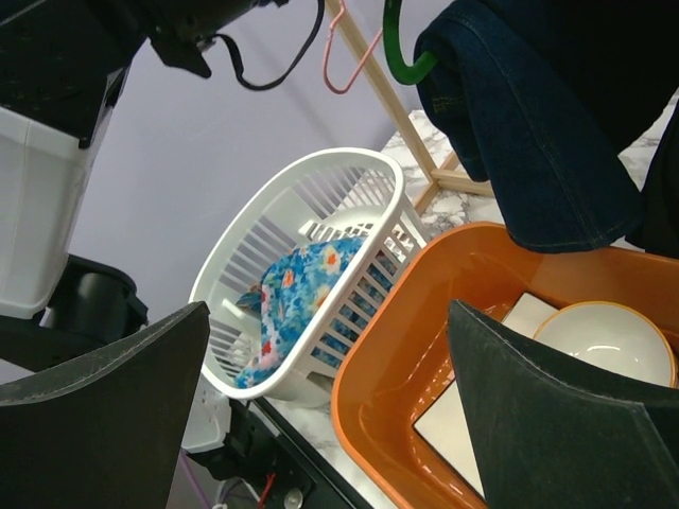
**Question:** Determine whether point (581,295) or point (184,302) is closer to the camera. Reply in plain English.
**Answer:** For point (581,295) versus point (184,302), closer to the camera is point (581,295).

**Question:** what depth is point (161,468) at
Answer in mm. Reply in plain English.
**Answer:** Point (161,468) has a depth from the camera of 110 mm.

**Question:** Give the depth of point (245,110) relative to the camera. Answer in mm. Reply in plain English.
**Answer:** The distance from the camera to point (245,110) is 772 mm.

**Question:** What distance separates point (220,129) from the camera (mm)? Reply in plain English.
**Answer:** The camera sees point (220,129) at a depth of 751 mm.

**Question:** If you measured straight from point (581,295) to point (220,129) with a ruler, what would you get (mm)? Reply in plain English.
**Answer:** The segment joining point (581,295) and point (220,129) has a length of 630 mm.

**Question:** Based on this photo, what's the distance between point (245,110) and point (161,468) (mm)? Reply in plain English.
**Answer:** A straight line from point (245,110) to point (161,468) would be 750 mm long.

